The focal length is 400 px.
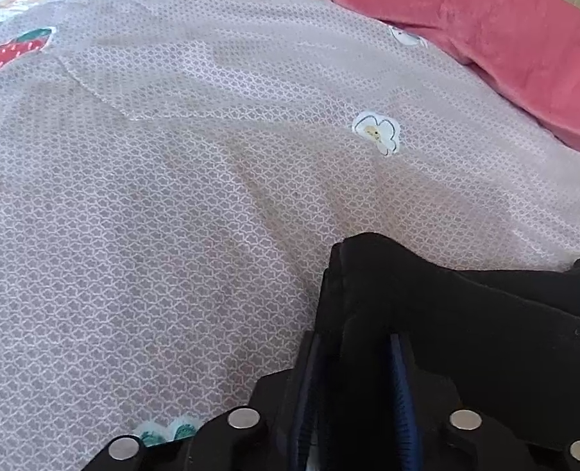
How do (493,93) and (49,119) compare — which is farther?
(493,93)

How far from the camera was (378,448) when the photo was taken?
101 millimetres

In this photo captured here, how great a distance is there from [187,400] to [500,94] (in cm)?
39.9

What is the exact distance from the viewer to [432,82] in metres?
0.311

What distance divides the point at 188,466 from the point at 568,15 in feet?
1.749

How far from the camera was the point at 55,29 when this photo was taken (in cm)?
24.6

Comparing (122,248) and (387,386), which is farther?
(122,248)

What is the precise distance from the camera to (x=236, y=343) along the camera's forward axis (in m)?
0.133

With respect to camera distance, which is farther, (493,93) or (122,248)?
(493,93)

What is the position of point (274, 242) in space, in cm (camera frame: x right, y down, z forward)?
(-0.7, 0.3, 16.4)

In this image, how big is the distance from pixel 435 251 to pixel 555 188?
160mm

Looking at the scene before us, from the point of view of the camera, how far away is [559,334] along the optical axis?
0.461 feet

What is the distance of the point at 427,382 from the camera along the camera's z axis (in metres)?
0.087

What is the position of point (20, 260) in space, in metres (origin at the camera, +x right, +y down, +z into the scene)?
(-0.107, 0.008, 0.128)

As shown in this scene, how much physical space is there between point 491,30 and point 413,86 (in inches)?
7.19

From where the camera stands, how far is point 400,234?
0.185 meters

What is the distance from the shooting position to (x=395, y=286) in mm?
136

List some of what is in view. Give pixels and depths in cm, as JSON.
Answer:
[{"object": "lilac bedspread", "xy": [111, 200], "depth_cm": 15.6}, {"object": "pink duvet", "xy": [483, 9], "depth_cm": 36.6}, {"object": "black garment", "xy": [559, 392], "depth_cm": 12.5}]
